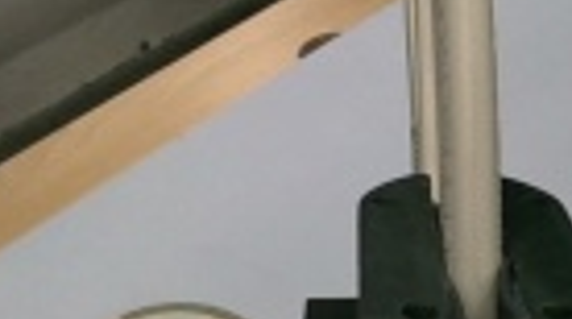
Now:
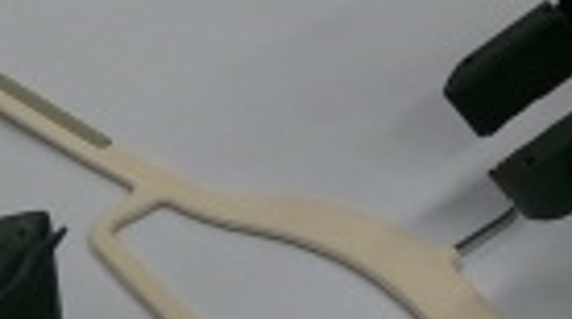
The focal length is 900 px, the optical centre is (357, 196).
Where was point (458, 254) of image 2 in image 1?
out of view
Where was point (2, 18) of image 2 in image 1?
[244, 272]
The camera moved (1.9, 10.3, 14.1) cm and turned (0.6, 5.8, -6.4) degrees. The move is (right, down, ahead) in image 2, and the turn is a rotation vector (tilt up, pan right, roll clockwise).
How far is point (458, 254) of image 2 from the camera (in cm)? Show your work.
Match in image 1: out of view, so can't triangulate
Estimated depth ≈ 25.8 cm
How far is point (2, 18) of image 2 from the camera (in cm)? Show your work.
Match in image 1: (244, 272)
Lens distortion: small
Corrected for the turn = (244, 272) rotated by (-0.6, -5.8, 6.4) degrees = (141, 265)
Shift in y = 265 - 18 = 247 px
Pixels from centre = 265 - 196 = 69 px
Depth = (focal length · move down - pixels from centre · move ahead) / shift = (900 · 10.3 - 69 · 14.1) / 247 = (9270 - 972.9) / 247 = 8297.1 / 247 = 33.6 cm
